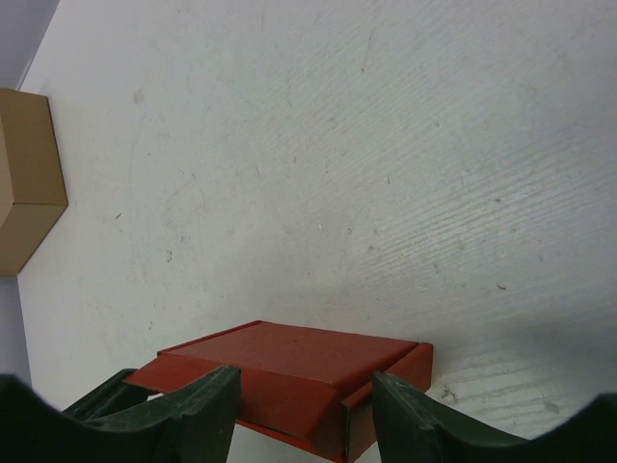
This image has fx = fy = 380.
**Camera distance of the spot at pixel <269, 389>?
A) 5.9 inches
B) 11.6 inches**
A

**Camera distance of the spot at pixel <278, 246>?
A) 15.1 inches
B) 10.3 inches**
B

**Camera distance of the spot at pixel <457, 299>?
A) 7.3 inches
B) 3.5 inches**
A

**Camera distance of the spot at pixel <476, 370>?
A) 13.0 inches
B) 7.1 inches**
B

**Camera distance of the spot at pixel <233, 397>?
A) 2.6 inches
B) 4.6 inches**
B

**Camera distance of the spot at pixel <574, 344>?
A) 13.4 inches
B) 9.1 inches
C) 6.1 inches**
C

